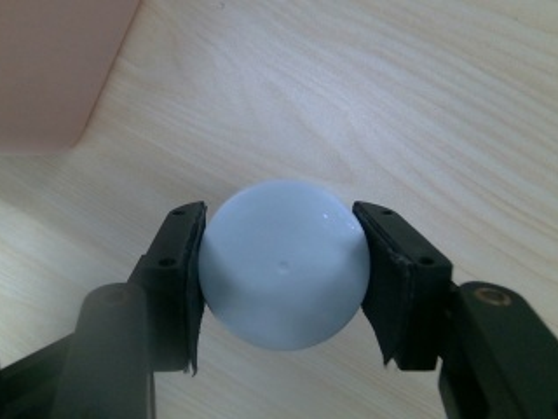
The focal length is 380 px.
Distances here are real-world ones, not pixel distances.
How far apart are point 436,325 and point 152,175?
167 millimetres

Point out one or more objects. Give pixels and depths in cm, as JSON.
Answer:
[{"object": "white ball", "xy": [283, 262], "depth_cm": 8.6}]

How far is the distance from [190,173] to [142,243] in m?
0.049

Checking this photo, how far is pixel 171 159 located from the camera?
7.99 inches

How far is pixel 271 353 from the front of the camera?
221mm

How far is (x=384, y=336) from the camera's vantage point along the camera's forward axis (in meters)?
0.084

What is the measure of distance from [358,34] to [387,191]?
84mm

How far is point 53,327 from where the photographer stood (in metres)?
0.212

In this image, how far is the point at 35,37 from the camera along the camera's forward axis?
12.6 cm

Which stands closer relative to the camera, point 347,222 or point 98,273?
point 347,222

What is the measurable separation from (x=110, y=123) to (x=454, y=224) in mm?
195

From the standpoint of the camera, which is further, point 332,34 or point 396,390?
point 396,390

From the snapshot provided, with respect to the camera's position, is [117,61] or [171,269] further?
[117,61]

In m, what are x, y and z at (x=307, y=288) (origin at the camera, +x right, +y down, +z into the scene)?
(0.006, 0.018, 0.086)

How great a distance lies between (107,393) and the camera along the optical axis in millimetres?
47

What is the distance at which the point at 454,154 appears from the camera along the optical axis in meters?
0.210

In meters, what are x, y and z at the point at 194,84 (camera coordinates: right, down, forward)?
(-0.045, -0.067, 0.198)

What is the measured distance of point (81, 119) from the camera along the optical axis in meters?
0.188
